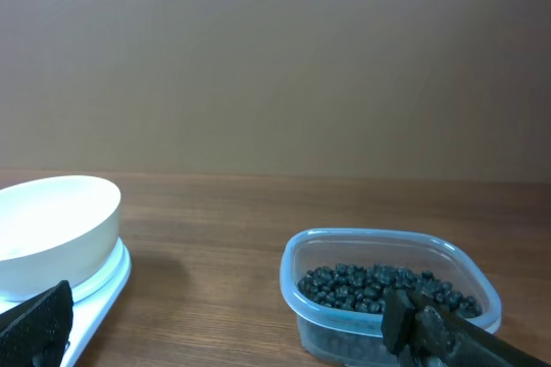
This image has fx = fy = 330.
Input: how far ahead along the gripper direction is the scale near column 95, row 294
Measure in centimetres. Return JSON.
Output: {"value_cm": 18.1}
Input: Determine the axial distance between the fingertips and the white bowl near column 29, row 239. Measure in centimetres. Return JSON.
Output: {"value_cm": 25.2}
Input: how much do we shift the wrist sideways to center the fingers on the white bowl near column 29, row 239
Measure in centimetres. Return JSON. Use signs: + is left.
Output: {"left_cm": 24.4}
